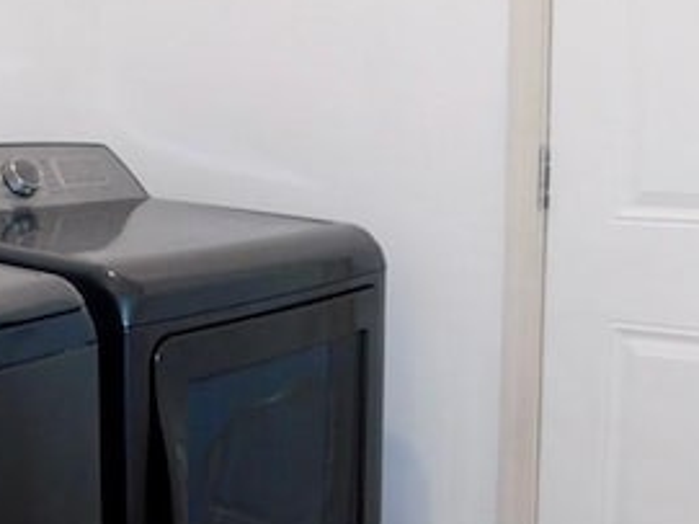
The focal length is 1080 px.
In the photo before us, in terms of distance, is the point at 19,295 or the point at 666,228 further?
the point at 666,228

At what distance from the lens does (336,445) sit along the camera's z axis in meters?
1.85

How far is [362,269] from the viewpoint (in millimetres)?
1835

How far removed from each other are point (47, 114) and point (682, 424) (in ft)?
4.66

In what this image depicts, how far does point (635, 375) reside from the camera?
199 centimetres

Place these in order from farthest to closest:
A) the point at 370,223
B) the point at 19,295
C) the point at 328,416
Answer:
the point at 370,223 > the point at 328,416 > the point at 19,295

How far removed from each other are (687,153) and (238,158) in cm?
88

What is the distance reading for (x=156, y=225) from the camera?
1733 millimetres

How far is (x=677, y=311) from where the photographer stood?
1.94m

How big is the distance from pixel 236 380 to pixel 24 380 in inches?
16.7

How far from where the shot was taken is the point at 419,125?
2.08 m

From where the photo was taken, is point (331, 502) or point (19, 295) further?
point (331, 502)

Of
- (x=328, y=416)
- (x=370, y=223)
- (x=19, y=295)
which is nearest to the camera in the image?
(x=19, y=295)

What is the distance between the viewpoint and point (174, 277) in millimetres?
1426

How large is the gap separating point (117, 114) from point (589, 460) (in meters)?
1.24

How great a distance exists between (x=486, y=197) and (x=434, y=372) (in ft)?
1.16

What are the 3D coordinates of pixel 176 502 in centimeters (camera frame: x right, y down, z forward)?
(-24, 33, 145)

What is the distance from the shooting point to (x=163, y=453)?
4.68 feet

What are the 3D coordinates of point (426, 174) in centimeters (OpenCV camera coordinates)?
(14, -17, 208)

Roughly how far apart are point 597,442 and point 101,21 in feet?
4.56

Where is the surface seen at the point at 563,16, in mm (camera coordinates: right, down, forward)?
(368, -430, 1968)

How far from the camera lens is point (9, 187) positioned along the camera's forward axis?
6.06ft
